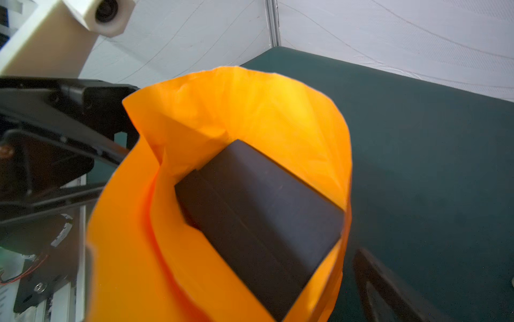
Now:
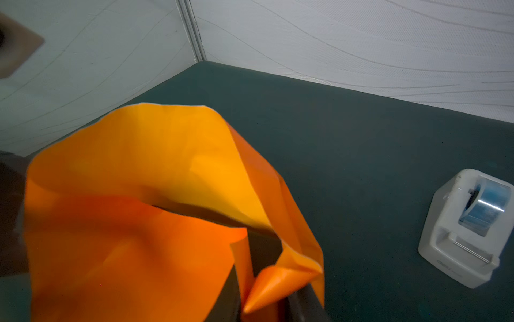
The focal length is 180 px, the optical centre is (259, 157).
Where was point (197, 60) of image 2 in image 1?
[272, 46]
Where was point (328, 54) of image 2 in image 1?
[424, 43]
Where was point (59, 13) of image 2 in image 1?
[175, 3]
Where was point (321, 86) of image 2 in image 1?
[406, 79]
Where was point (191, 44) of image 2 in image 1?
[269, 29]
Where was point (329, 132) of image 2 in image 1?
[408, 131]
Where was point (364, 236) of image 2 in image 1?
[435, 245]
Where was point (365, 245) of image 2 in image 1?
[435, 254]
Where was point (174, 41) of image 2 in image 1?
[255, 26]
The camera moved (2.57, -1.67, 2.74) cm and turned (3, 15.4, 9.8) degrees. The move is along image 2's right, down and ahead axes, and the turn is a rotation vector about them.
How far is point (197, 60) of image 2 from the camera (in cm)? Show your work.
Match in image 1: (272, 46)
Lens distortion: small, but non-square pixels can throw off triangulation
Depth by eye ≈ 71.3 cm
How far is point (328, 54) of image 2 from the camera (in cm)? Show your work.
Match in image 1: (424, 43)
Lens distortion: small, but non-square pixels can throw off triangulation
Depth by eye ≈ 45.2 cm
